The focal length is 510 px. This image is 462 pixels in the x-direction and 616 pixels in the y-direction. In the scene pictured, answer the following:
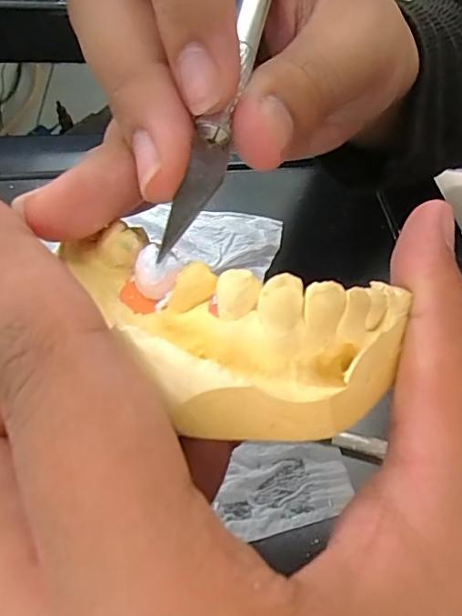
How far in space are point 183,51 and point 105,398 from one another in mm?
57

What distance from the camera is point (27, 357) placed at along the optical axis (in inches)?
2.63

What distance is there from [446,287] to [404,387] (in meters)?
0.019

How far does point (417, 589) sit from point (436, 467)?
0.053 feet

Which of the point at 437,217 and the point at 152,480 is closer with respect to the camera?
the point at 152,480

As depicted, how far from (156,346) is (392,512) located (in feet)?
0.136

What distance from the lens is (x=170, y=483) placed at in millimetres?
63

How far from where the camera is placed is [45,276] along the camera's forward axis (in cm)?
7.4

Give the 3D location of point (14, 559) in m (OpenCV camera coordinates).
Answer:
(-0.027, 0.031, 0.072)

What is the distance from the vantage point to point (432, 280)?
0.088 m

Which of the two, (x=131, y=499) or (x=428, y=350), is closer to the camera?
(x=131, y=499)

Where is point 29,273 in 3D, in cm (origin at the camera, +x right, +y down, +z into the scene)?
(-2.8, -0.5, 7.3)

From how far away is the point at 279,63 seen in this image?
0.309 feet

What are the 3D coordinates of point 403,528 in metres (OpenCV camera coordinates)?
(0.024, 0.030, 0.074)

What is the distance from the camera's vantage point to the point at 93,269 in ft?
0.297

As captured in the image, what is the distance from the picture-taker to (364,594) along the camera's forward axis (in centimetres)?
6.7

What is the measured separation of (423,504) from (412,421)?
1.2cm

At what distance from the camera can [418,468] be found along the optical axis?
0.078 metres

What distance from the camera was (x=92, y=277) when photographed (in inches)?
3.53

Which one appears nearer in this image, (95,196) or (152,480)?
(152,480)
